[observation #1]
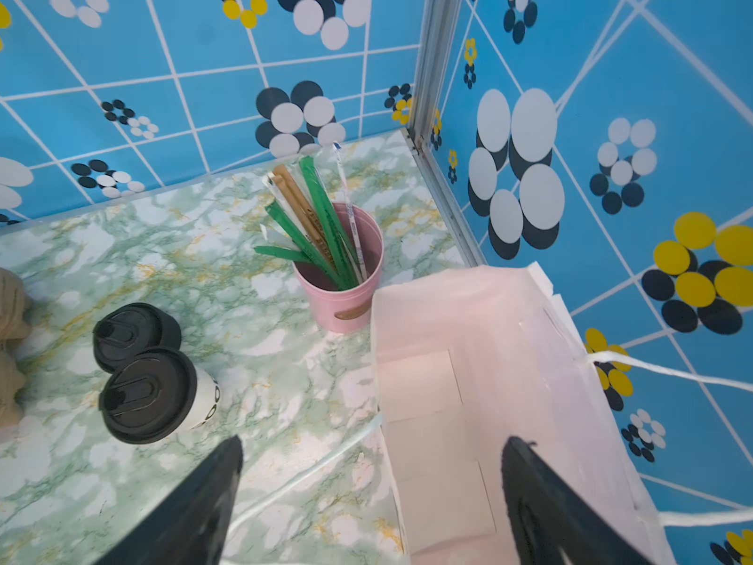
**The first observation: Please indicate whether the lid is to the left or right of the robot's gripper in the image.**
left

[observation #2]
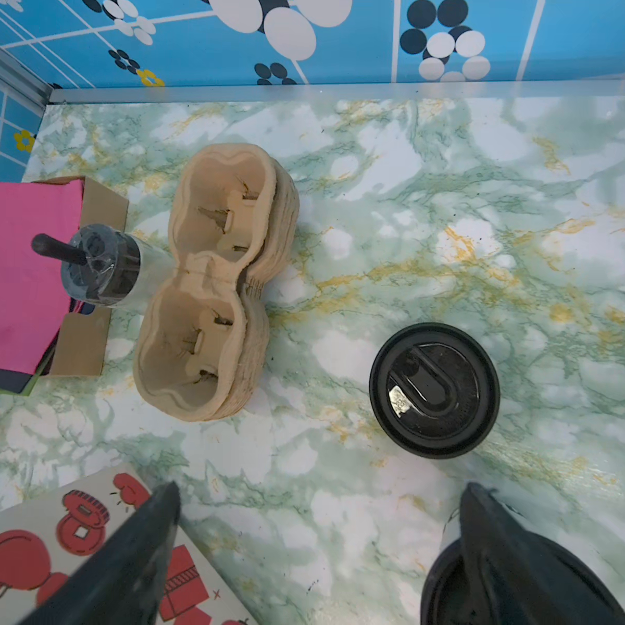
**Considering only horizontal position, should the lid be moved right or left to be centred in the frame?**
left

